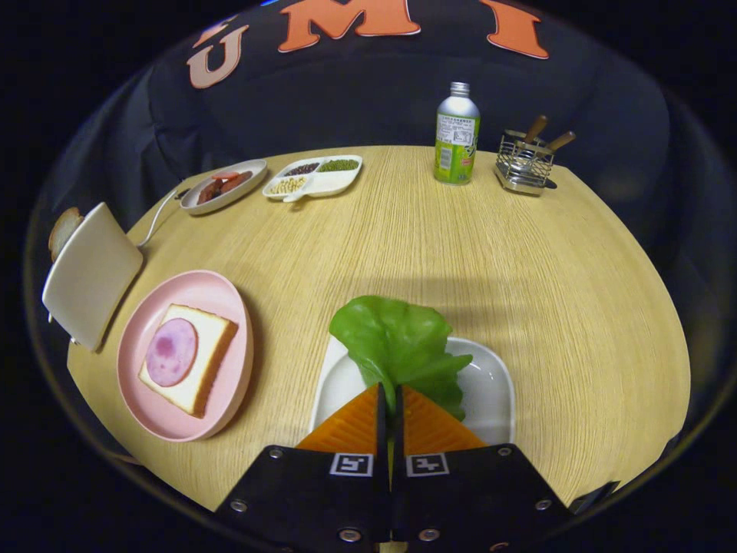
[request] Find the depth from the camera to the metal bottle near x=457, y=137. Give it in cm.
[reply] approximately 27.8cm
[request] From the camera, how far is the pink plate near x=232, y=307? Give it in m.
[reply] approximately 0.218m
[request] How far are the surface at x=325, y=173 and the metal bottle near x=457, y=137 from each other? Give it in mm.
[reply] approximately 219mm
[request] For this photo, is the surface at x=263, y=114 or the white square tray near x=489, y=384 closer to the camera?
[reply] the white square tray near x=489, y=384
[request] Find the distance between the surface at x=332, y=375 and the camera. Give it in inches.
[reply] approximately 6.8in
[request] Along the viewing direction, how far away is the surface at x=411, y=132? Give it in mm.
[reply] approximately 533mm
